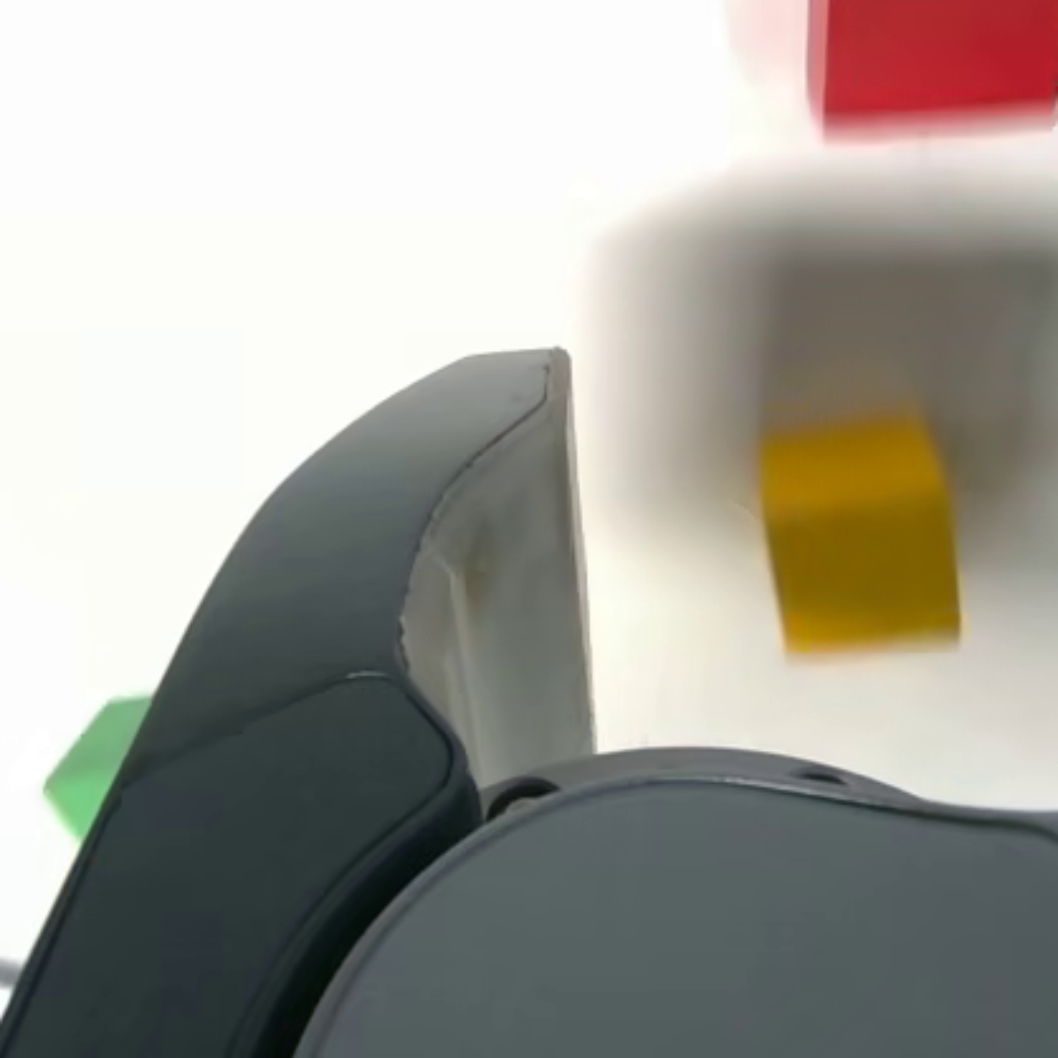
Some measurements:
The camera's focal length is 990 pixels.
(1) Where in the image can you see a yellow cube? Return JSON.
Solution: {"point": [856, 530]}
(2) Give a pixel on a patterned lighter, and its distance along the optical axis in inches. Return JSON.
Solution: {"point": null, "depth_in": null}
